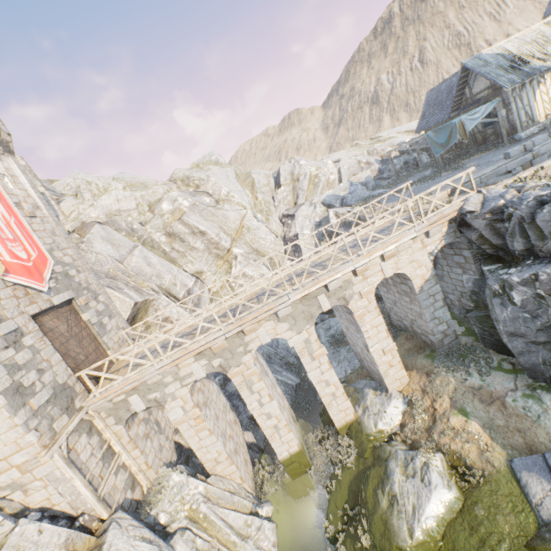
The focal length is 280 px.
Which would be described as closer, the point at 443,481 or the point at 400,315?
the point at 443,481

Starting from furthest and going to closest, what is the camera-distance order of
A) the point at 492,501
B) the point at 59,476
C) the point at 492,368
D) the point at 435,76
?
1. the point at 435,76
2. the point at 492,368
3. the point at 59,476
4. the point at 492,501

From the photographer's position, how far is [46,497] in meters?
9.31

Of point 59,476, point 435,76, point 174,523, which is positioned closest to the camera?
point 59,476

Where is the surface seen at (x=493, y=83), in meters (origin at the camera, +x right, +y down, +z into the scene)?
(15.04, -13.24, 19.51)

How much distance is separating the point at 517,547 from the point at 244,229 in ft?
86.1

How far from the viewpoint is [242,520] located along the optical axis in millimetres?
11396

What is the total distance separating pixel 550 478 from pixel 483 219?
850 cm

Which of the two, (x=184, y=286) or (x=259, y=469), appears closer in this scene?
(x=259, y=469)

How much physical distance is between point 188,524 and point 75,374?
712cm

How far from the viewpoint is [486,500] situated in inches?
343

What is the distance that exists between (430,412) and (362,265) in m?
6.80

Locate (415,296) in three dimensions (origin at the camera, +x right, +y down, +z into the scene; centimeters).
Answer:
(643, 94, 1307)

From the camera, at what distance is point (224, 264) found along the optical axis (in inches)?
1058

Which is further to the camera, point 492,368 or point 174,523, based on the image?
point 492,368

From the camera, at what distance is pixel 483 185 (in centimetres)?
1540

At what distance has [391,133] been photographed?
43.0 meters

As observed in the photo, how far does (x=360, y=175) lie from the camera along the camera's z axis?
106 ft

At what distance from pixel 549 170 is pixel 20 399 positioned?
68.3 ft

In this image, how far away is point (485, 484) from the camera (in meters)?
9.07

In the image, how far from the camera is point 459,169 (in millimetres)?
19912

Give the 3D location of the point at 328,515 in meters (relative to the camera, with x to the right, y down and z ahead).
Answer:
(2.07, 9.38, 11.24)

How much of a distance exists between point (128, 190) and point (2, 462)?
23.1 m
